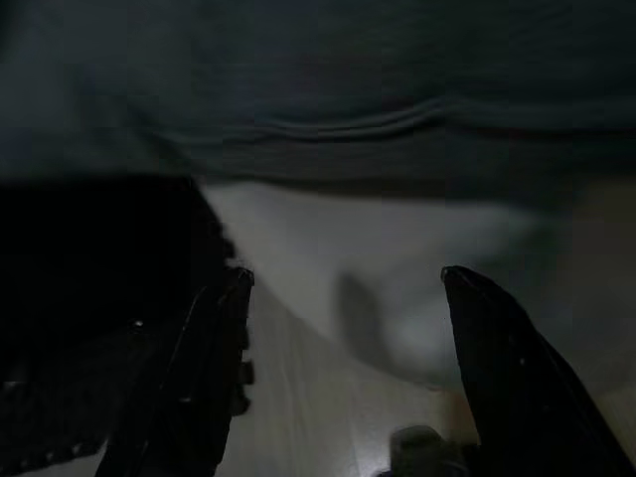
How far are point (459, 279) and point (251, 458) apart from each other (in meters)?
0.57

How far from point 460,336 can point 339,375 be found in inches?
19.09

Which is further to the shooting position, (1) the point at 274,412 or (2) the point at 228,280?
(1) the point at 274,412

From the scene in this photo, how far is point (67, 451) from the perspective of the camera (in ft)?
2.00

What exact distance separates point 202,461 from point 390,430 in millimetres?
503

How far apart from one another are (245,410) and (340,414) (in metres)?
0.14

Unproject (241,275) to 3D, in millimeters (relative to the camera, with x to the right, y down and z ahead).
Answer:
(-20, 10, 101)

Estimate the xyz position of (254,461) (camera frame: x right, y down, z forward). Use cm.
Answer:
(-9.5, 31.9, 56.5)

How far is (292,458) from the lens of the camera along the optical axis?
55.4 centimetres

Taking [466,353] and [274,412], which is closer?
[466,353]

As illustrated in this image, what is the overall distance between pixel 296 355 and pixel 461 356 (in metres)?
0.52

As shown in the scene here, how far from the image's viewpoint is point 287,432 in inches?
22.32

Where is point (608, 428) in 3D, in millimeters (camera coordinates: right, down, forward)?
(44, 30, 62)

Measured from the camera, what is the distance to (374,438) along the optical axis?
520 millimetres

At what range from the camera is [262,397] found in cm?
59.1

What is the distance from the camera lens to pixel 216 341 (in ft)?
0.25

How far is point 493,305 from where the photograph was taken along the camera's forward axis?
0.09 metres

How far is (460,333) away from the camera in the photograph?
0.331 feet

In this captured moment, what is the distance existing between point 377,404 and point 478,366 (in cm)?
48.3

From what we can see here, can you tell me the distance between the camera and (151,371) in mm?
69
